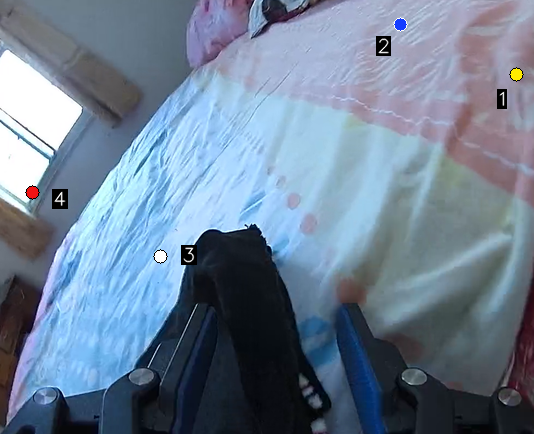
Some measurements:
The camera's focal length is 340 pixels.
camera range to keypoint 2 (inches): 9.5
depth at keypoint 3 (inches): 16.6
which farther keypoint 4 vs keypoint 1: keypoint 4
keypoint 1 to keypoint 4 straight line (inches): 115.3
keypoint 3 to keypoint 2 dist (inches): 15.0
